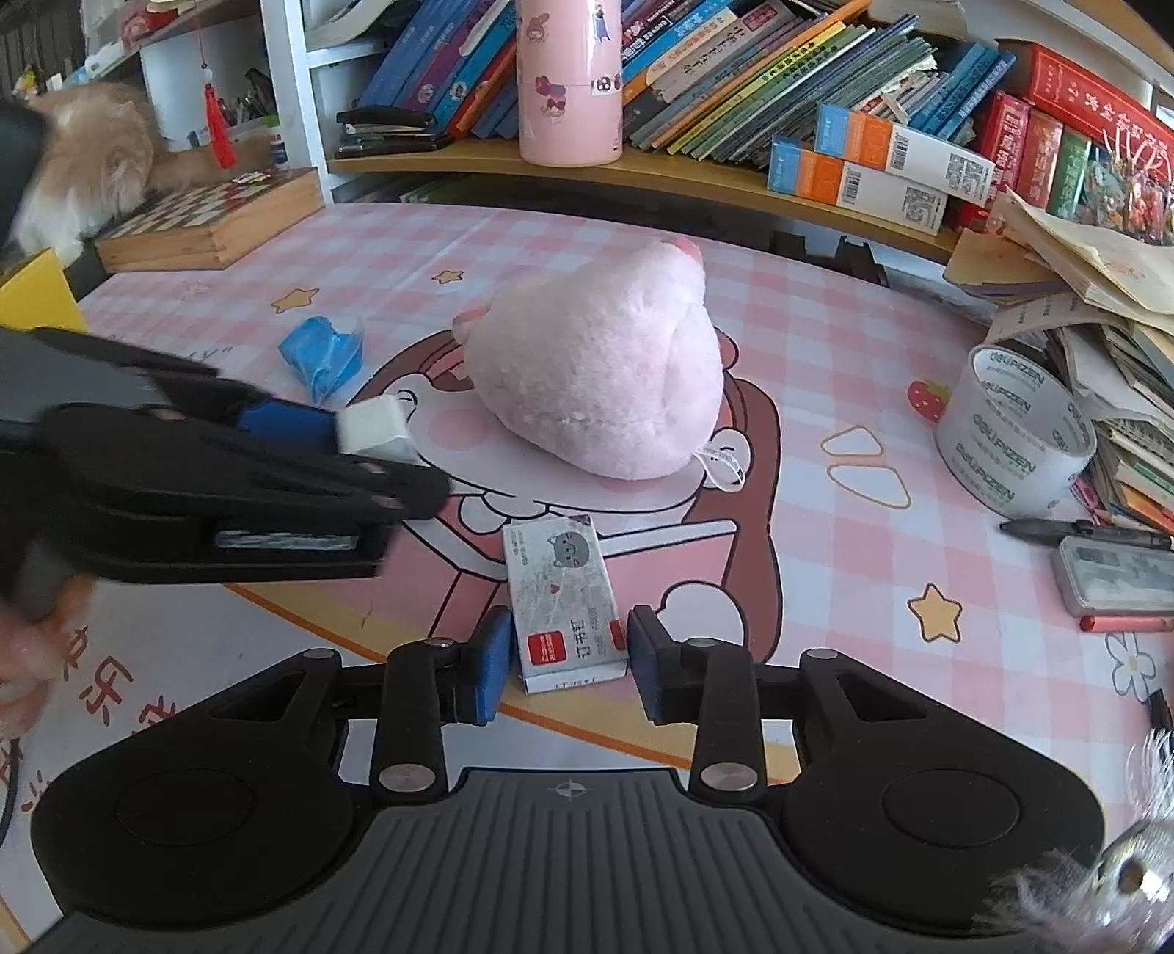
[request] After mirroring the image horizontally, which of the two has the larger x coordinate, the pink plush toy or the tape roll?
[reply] the pink plush toy
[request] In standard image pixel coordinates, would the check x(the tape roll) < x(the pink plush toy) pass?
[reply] no
